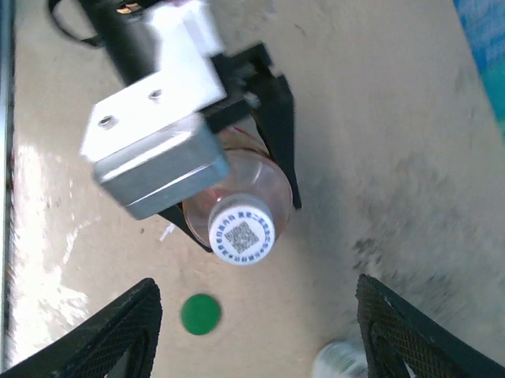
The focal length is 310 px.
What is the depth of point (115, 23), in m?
0.15
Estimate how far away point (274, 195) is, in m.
0.18
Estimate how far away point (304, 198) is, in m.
0.40
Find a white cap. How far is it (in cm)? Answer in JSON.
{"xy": [241, 220], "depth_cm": 13.2}
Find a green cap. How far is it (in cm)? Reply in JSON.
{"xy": [200, 313], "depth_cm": 32.4}
